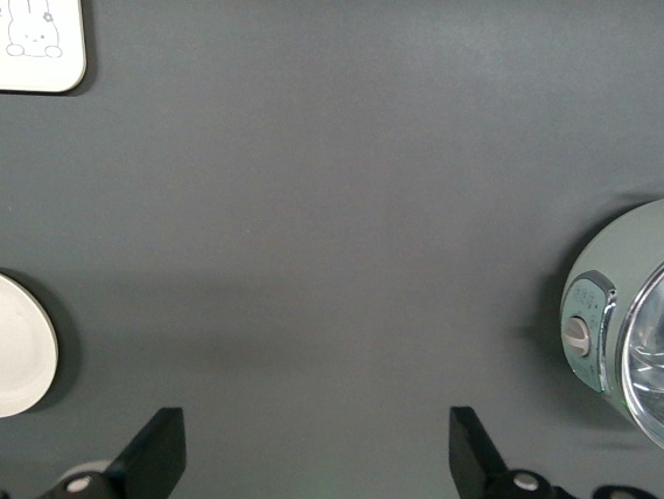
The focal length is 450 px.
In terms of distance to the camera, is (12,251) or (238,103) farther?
(12,251)

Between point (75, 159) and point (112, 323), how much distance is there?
0.198 m

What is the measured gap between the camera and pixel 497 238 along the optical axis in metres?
0.510

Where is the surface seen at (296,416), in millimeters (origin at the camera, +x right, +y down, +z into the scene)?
(-45, 214, 571)

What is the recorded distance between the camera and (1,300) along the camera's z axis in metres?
0.549

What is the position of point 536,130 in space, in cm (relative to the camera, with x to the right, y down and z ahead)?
(21.9, -12.8, 48.3)

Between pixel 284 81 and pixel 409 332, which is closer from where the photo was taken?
pixel 284 81

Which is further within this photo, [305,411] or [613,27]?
[305,411]

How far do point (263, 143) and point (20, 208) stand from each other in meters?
0.299

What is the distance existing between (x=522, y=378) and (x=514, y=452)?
107 millimetres

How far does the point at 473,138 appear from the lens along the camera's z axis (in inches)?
19.22

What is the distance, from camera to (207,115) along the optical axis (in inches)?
19.55

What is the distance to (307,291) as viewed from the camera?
0.534 m

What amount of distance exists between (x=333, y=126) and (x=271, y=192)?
9.9 centimetres

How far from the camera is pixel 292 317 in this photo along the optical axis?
0.542 m

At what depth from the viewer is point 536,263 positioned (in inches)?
20.24

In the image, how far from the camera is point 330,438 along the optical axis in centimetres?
57.6

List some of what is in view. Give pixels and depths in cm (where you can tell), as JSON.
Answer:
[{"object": "glass lid", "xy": [650, 320]}, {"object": "tray", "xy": [20, 34], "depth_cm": 48.6}]
